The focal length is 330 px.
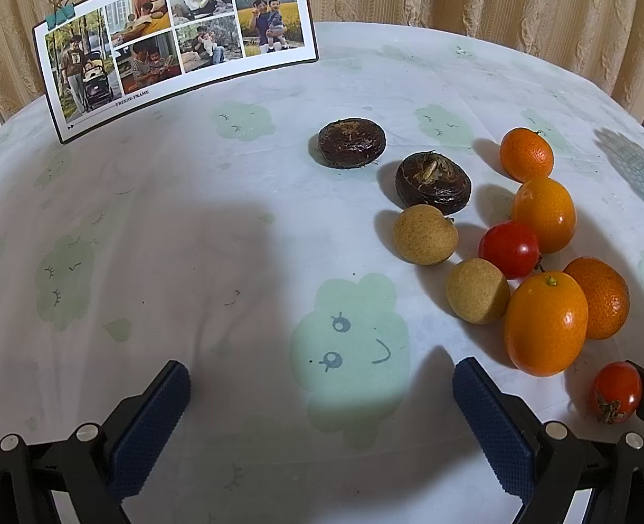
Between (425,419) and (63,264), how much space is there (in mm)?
200

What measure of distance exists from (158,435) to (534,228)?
17.4cm

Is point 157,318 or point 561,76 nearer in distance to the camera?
point 157,318

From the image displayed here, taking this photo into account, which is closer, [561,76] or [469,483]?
[469,483]

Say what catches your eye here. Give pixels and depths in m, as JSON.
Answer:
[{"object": "photo card", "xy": [177, 44], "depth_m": 0.246}, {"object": "round table", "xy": [219, 239], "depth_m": 0.153}]

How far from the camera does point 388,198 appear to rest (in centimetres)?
16.9

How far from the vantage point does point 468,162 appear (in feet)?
0.634

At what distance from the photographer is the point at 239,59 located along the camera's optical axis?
28.3 cm

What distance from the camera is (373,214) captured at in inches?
6.36

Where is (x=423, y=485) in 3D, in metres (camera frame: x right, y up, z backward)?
(0.034, -0.075, -0.087)

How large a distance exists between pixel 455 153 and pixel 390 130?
4.9 cm

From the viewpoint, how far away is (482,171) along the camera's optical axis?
0.188 meters

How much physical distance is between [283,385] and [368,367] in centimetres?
3.2

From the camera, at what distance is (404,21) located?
483 millimetres

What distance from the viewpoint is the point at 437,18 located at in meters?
0.548

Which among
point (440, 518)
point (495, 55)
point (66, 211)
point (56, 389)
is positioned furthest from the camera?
point (495, 55)

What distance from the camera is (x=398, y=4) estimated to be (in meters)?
0.464

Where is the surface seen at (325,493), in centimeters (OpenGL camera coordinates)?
(0.1, -7.5, -8.7)
